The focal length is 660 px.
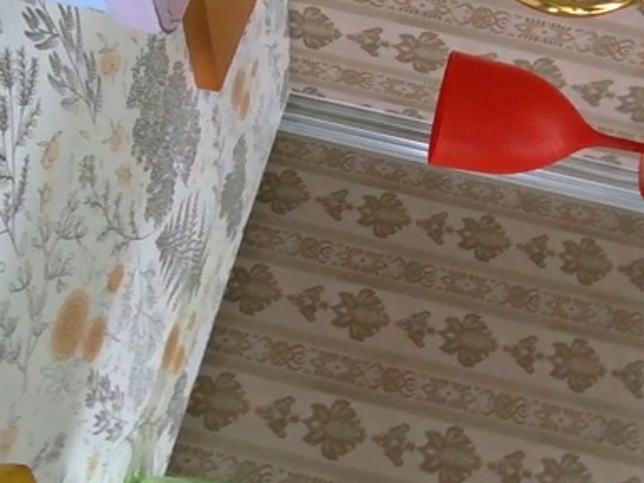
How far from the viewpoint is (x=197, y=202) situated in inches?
21.80

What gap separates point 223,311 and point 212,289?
11.4cm

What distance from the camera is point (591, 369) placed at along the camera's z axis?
0.78 meters

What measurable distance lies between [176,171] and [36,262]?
0.18m

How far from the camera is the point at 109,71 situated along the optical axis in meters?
0.34

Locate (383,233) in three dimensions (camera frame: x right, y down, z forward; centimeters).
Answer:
(8.0, -1.0, 84.4)

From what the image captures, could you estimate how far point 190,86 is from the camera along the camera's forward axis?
0.47 meters

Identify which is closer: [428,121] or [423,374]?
[423,374]

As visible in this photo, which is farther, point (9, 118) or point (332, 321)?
point (332, 321)

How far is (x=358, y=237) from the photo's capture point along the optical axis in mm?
841

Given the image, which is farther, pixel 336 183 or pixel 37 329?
pixel 336 183

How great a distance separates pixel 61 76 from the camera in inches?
11.56

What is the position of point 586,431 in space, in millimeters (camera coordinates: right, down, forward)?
(309, 223, 745)

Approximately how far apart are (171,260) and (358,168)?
0.42 m

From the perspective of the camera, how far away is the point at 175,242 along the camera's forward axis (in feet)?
1.71

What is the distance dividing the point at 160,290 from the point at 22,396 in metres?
0.19

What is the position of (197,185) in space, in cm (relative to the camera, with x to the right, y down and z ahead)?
(-10.2, -4.6, 54.3)

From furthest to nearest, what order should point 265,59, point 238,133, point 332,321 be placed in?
point 332,321 → point 265,59 → point 238,133

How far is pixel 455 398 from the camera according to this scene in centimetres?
75.7

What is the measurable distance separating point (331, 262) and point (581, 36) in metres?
0.39

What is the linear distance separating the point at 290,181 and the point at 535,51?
0.35 meters

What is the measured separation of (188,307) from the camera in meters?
0.61

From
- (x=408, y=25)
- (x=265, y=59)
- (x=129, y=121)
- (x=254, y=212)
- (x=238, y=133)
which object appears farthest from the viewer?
(x=254, y=212)
